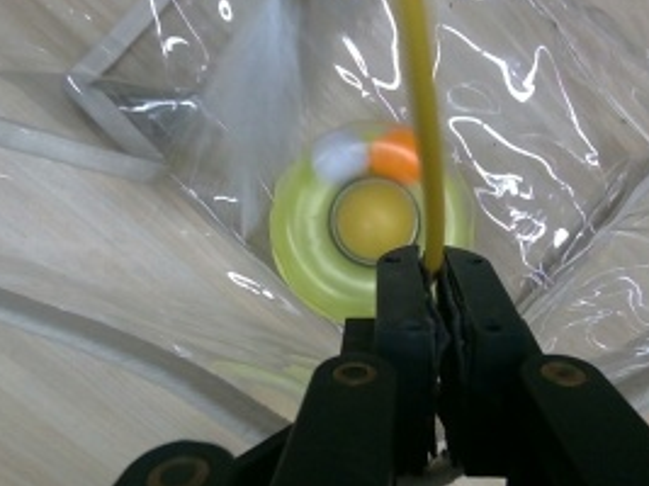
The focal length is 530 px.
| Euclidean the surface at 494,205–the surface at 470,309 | 20.2cm |
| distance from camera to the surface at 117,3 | 25.8cm |
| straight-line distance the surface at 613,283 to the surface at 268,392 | 19.7cm |
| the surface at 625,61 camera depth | 27.1cm |
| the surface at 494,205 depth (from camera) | 27.1cm |
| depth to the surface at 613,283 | 27.8cm |
